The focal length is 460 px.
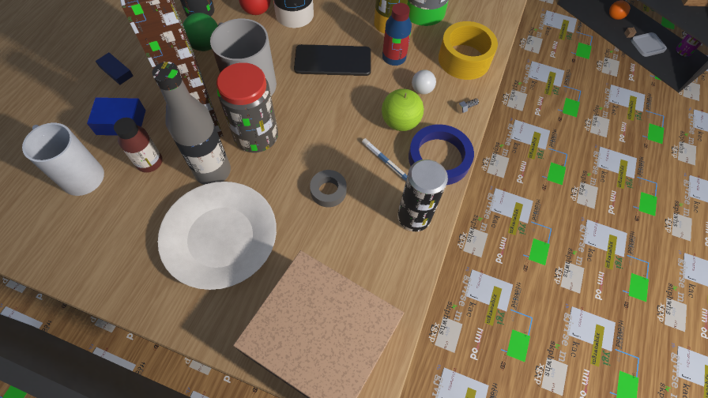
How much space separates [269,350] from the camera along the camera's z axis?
0.57m

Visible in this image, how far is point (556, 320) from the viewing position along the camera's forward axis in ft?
4.72

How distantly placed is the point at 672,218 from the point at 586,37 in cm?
85.9

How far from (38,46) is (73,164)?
0.36m

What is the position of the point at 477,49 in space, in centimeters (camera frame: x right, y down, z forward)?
(23.9, -28.9, 89.7)

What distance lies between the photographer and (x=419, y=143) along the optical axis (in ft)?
2.52

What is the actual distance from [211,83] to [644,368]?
1.43 metres

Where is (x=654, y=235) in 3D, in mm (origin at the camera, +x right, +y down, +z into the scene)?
(1021, 125, 1578)

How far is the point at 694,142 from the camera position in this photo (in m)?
1.76

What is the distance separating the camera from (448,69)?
33.91 inches

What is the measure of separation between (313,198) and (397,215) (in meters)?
0.14

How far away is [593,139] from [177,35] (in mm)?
1621

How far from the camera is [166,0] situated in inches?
21.40

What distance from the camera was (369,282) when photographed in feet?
2.24

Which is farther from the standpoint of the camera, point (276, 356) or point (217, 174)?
point (217, 174)

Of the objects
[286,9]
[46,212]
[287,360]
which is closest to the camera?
[287,360]

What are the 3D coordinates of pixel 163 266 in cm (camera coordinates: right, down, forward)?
(-28.1, 10.0, 68.6)

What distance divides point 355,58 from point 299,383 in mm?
581

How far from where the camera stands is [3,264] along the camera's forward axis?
0.68 meters

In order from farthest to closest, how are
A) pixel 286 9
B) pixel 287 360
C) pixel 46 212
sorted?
1. pixel 286 9
2. pixel 46 212
3. pixel 287 360

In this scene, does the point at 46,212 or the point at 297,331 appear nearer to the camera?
the point at 297,331

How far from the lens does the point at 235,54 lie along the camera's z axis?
826 mm
